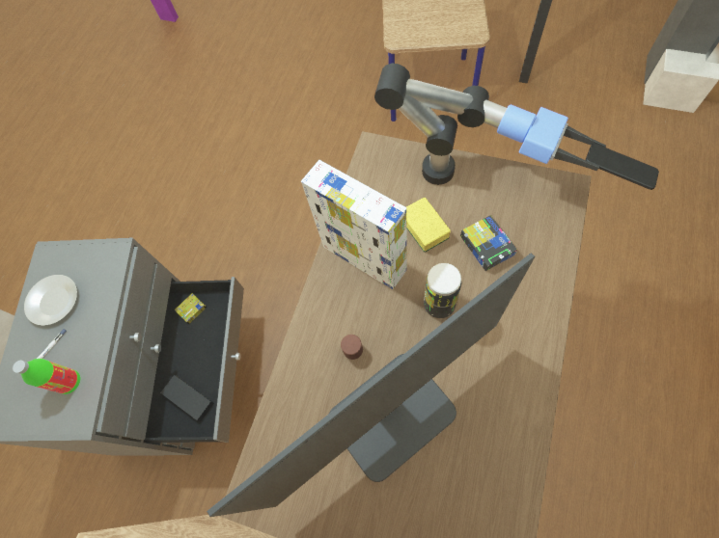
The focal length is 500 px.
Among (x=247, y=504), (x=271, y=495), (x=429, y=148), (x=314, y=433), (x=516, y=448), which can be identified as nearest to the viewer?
(x=314, y=433)

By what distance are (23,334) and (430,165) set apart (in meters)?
1.25

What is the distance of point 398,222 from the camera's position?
87.5cm

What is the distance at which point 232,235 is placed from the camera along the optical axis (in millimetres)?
2302

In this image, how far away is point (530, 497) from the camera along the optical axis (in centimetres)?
92.5

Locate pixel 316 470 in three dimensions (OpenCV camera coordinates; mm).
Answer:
(-75, 346, 858)

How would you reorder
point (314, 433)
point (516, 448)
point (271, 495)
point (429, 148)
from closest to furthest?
point (314, 433)
point (271, 495)
point (516, 448)
point (429, 148)

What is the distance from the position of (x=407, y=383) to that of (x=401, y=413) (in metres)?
0.23

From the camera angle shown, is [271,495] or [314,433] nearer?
[314,433]

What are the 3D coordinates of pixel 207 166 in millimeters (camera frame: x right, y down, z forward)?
(-759, -513, 2475)

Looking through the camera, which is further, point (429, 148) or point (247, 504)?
point (429, 148)

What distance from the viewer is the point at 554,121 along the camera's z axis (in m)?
1.06

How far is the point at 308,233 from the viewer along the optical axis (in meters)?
2.27

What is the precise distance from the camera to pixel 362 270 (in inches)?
44.62

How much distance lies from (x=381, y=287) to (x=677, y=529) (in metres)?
1.45

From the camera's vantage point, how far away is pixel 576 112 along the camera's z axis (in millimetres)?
2414

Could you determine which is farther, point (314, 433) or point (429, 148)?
point (429, 148)

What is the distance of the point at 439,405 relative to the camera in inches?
39.20

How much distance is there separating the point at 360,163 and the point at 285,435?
0.67m

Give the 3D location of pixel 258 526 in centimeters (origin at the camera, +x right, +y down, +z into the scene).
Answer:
(-19.2, 48.9, 94.5)

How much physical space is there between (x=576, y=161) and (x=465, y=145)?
1.42 metres

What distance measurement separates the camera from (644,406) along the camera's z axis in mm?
1855

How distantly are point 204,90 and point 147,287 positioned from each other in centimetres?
150.0
